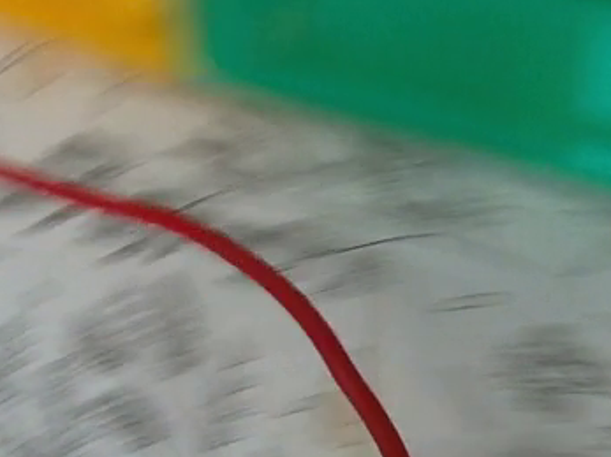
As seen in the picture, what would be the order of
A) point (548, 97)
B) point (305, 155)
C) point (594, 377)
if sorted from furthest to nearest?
point (305, 155) > point (594, 377) > point (548, 97)

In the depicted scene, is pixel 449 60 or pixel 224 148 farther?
pixel 224 148

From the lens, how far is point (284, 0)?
0.103 meters

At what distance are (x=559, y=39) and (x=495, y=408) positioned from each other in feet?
0.229

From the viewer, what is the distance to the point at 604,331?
0.125 meters

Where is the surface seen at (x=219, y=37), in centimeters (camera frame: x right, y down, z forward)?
(-1.3, -2.9, 10.9)

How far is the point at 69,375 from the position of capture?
14.6cm

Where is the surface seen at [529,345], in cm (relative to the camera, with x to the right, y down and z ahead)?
(4.3, 2.3, 12.8)

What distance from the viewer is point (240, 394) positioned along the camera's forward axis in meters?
0.138

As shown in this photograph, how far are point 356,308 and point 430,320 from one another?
15 millimetres

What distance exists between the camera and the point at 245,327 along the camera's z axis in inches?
5.53

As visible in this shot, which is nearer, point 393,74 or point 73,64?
point 393,74

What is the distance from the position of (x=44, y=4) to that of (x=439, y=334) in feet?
0.295

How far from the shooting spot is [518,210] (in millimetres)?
133

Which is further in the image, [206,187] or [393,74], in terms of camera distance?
[206,187]

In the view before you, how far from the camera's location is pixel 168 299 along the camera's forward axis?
145 millimetres

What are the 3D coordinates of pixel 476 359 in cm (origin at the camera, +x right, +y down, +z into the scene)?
(3.3, 2.5, 12.9)

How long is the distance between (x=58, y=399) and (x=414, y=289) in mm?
76

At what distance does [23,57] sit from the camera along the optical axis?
162mm

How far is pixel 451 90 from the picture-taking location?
102mm

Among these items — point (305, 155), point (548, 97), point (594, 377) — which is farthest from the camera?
point (305, 155)
